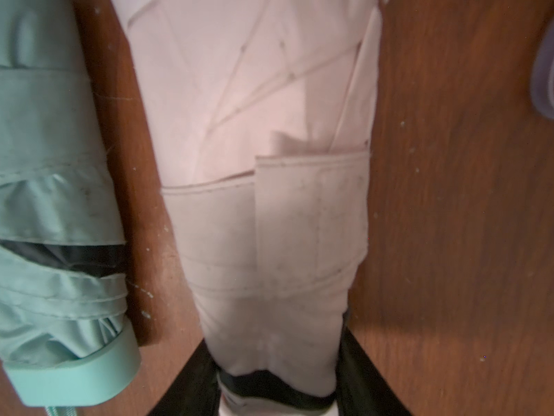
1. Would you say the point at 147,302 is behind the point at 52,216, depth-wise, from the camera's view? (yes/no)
yes
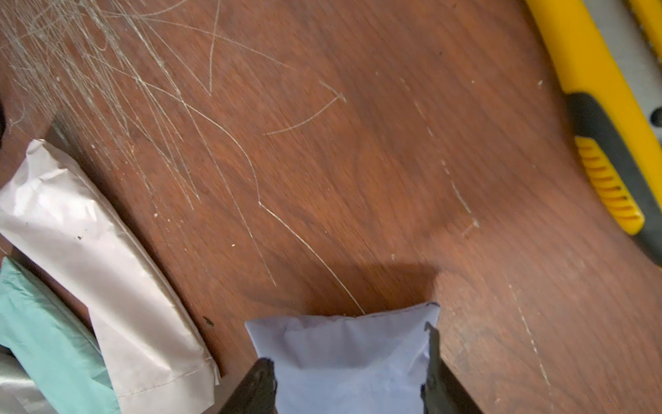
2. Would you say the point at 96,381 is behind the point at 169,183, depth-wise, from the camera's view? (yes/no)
yes
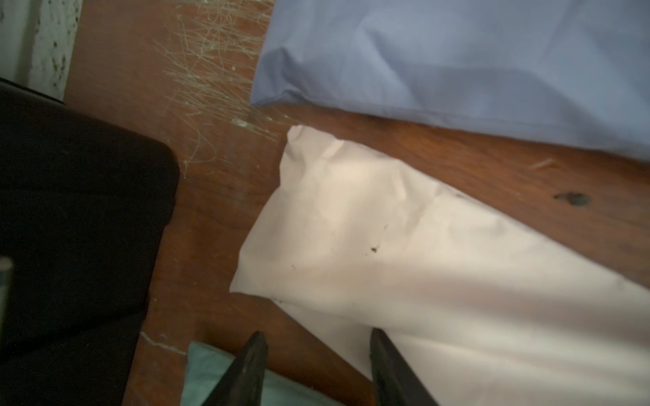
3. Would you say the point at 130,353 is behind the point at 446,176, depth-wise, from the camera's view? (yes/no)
yes
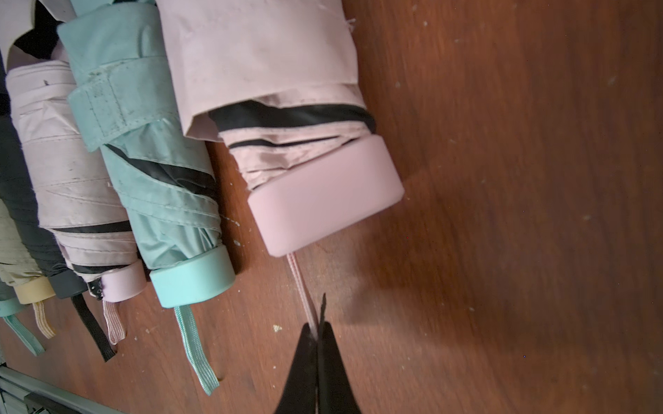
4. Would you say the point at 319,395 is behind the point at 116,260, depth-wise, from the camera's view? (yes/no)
no
